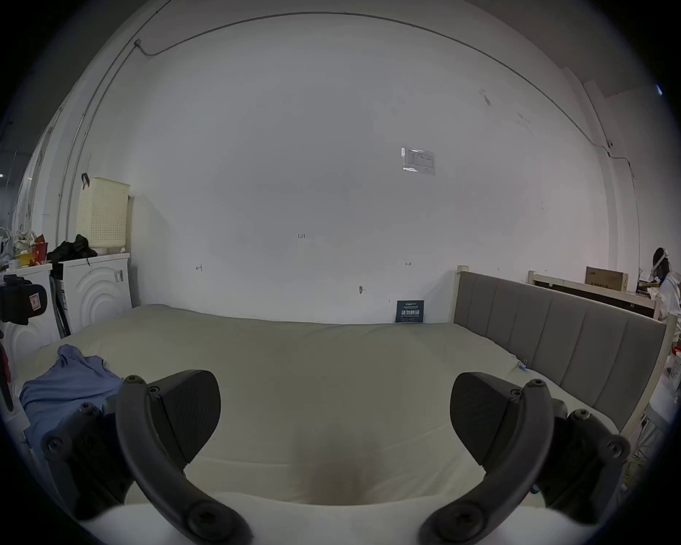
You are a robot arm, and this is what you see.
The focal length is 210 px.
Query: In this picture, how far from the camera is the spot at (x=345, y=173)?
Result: 1074 mm
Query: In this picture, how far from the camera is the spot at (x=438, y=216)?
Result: 1140 mm
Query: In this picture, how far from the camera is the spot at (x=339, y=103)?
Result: 1009 mm
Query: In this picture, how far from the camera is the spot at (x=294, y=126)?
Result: 1012 mm
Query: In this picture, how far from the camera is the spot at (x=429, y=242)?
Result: 1154 mm
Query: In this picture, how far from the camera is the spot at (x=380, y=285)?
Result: 1163 mm
